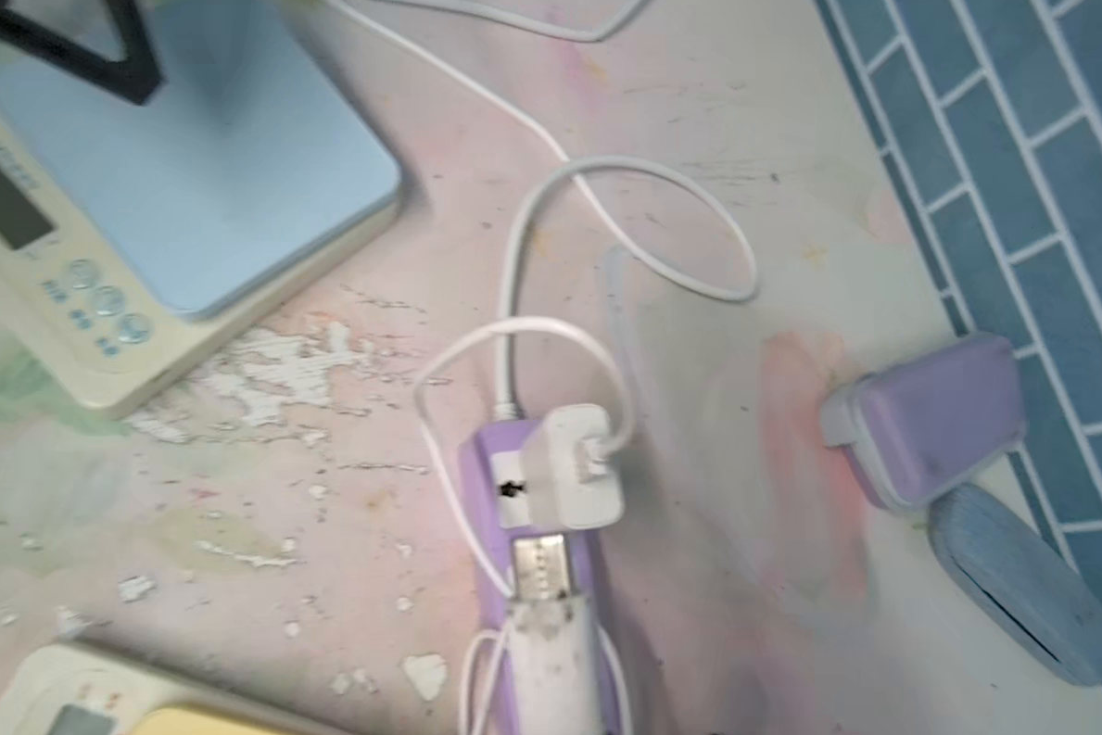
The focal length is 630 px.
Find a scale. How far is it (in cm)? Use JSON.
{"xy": [131, 226], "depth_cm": 26.5}
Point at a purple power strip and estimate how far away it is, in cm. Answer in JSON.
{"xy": [495, 438], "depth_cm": 30.5}
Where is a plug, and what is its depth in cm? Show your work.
Position in the image: (569, 477)
Edges: (524, 476), (610, 462)
Size in the image = sqrt((610 - 524)**2 + (476 - 462)**2) = 87 px
Physical size ~ 3.0 cm
Depth = focal length * physical size / size in the image = 630 * 3.0 / 87 = 21.7 cm
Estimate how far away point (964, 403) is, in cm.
41.7
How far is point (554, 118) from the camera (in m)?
0.413
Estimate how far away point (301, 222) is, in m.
0.293
